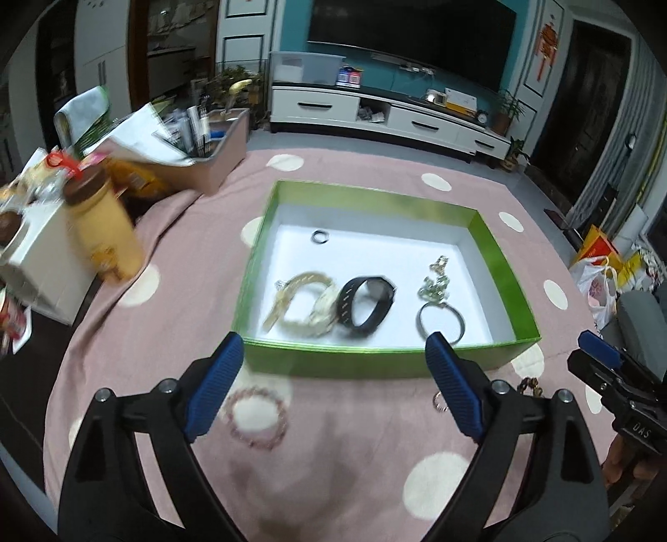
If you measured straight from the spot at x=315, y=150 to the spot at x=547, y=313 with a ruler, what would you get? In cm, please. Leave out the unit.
53.3
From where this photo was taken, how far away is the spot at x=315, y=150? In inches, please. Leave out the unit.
19.6
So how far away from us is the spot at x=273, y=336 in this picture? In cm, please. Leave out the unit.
23.0
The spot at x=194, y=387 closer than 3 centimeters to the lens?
No.
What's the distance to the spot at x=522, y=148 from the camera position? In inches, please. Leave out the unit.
77.8
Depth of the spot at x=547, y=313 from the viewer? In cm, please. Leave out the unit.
29.8
